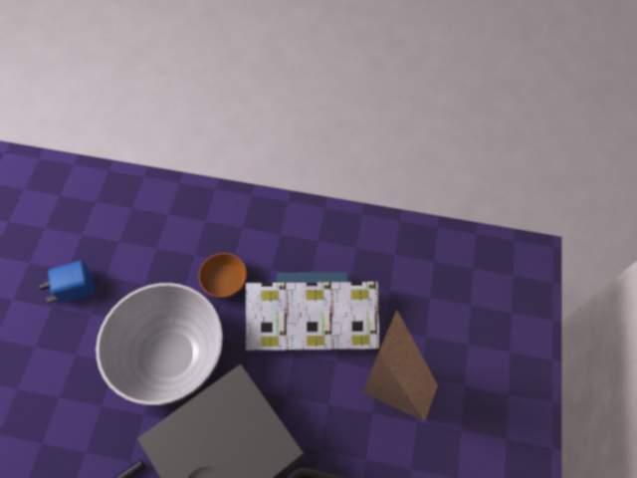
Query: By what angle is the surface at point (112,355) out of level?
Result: ~66°.
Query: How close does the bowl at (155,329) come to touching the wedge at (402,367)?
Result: ~169 mm.
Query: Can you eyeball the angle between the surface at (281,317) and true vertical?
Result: ~72°.
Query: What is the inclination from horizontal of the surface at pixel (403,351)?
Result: ~66°.
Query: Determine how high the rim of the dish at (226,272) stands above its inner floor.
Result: ~20 mm.
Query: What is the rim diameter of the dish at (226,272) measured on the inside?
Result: ~58 mm.
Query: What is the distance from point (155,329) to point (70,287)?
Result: ~117 mm.
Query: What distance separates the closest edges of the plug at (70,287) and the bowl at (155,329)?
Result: ~66 mm.
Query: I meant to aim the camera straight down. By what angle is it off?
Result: ~26°.
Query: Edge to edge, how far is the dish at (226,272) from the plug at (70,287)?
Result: ~137 mm.
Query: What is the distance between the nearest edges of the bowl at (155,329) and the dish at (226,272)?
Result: ~23 mm.
